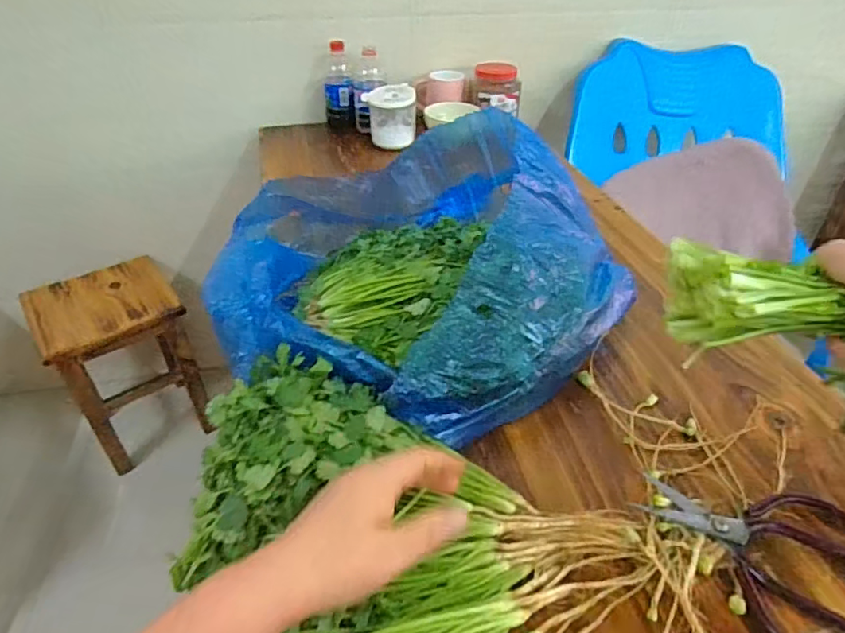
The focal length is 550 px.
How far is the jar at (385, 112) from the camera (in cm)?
110.6
